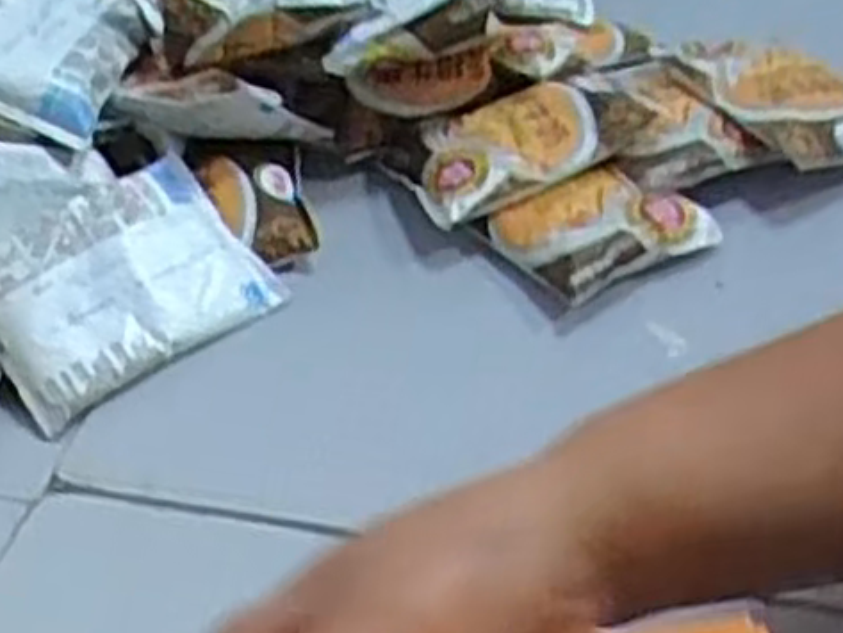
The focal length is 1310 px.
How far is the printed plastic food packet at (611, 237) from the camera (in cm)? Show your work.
Edge pixels: (471, 224), (720, 240)
Real span ≈ 12.3 cm
Span in the image = sqrt((720 - 471)^2 + (240 - 224)^2) = 250 px
Distance = focal length * real span / span in the image = 1310 * 12.3 / 250 = 64.5 cm
